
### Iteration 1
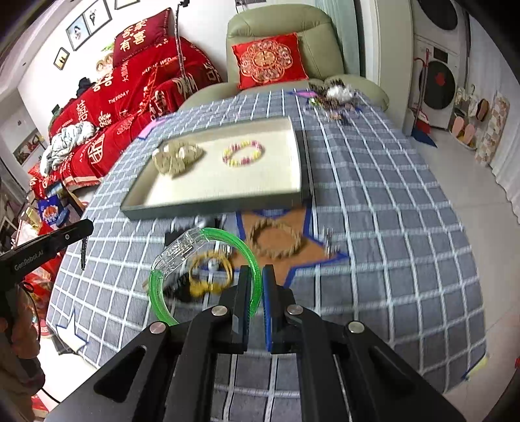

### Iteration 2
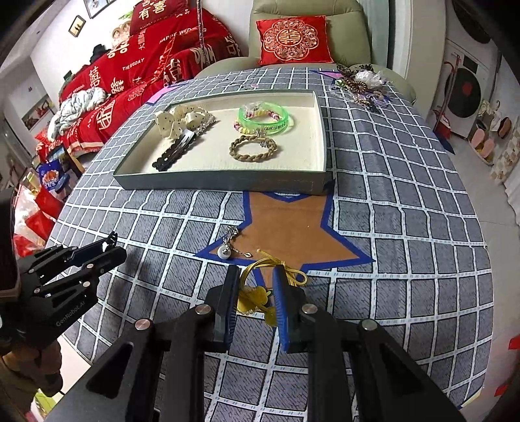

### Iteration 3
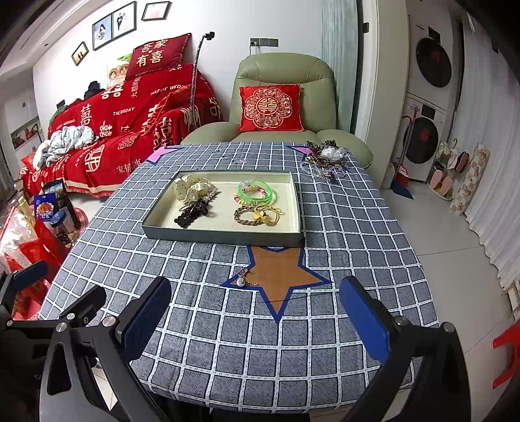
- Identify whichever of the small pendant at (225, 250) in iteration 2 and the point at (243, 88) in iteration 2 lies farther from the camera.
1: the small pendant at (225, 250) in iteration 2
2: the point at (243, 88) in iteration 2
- 2: the point at (243, 88) in iteration 2
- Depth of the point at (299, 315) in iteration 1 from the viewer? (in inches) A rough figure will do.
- 3 inches.
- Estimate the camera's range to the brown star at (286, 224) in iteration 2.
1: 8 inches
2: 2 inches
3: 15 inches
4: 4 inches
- 1: 8 inches
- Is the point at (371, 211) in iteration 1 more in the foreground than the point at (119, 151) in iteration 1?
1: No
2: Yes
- 2: Yes
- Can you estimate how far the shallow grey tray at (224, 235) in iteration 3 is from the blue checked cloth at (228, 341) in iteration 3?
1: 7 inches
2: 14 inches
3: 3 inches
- 1: 7 inches
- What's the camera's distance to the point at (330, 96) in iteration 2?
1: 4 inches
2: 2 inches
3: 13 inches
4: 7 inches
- 3: 13 inches
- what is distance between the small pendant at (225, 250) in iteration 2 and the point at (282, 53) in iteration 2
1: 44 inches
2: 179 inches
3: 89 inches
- 1: 44 inches
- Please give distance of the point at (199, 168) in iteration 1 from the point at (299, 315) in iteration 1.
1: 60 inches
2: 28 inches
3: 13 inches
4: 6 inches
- 3: 13 inches
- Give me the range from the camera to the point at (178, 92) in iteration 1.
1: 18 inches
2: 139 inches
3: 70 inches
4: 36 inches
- 4: 36 inches
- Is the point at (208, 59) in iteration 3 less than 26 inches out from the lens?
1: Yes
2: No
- 2: No
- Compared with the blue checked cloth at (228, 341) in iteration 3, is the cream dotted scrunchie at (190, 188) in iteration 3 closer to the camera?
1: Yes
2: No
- 2: No
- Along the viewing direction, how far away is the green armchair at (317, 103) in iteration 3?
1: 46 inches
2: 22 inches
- 1: 46 inches
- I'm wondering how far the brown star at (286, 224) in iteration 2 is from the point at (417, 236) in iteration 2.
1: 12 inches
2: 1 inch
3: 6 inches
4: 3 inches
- 3: 6 inches
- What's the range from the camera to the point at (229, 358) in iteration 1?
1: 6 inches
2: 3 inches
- 1: 6 inches
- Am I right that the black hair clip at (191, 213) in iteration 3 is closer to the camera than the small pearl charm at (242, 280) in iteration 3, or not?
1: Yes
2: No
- 2: No
